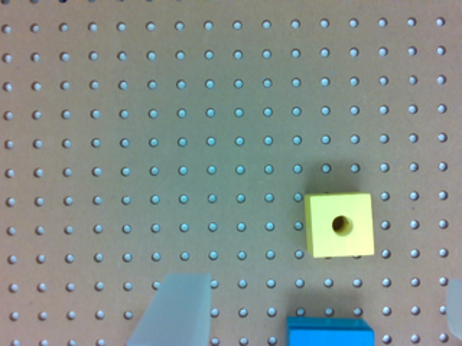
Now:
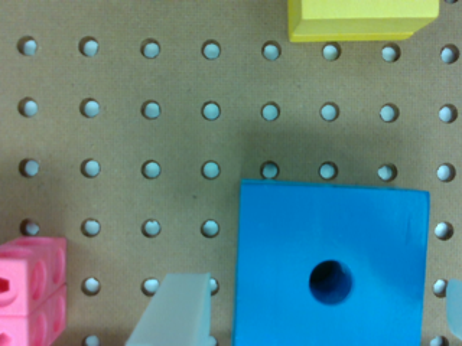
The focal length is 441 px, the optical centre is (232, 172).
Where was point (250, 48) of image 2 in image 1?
[289, 253]
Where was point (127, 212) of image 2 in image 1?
[232, 334]
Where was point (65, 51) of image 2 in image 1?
[202, 258]
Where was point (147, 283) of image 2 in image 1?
out of view
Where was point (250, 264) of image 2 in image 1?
out of view
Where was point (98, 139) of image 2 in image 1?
[218, 298]
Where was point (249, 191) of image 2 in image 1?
[293, 333]
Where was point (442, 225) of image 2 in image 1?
[386, 336]
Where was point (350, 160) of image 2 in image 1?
[339, 306]
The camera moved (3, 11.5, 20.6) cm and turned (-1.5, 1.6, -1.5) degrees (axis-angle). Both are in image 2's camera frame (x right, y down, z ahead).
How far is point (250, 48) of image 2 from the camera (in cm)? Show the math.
Same point in image 1: (289, 253)
Lens distortion: small
Without the rotation = (289, 253) rotated by (1.5, -1.6, 1.5) degrees = (274, 242)
Disparity in y = 242 − 48 = 194 px
Pixels from centre = 242 − 172 = 70 px
Depth = (focal length × move down − pixels from centre × move ahead) ÷ disparity = (441 × 11.5 − 70 × 20.6) ÷ 194 = (5071.5 − 1442) ÷ 194 = 3629.5 ÷ 194 = 18.7 cm
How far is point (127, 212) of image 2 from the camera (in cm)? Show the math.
Same point in image 1: (232, 334)
Lens distortion: small
Without the rotation = (232, 334) rotated by (1.5, -1.6, 1.5) degrees = (216, 321)
Disparity in y = 321 − 212 = 109 px
Pixels from centre = 321 − 172 = 149 px
Depth = (focal length × move down − pixels from centre × move ahead) ÷ disparity = (441 × 11.5 − 149 × 20.6) ÷ 109 = (5071.5 − 3069.4) ÷ 109 = 2002.1 ÷ 109 = 18.4 cm
